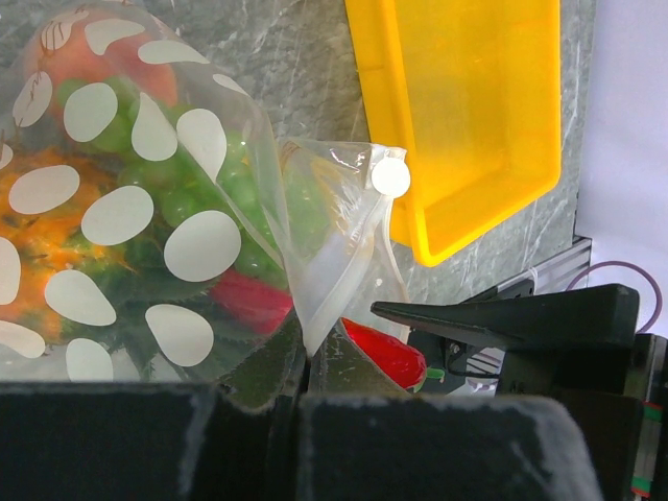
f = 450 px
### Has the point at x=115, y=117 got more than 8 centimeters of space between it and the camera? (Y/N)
Y

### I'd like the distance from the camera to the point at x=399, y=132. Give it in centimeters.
approx. 37.4 centimeters

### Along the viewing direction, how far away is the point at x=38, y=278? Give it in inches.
approx. 6.5 inches

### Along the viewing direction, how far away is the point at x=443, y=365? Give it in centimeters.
approx. 58.3 centimeters

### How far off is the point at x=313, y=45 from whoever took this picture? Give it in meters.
approx. 0.374 meters

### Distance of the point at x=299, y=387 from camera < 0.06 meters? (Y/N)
N

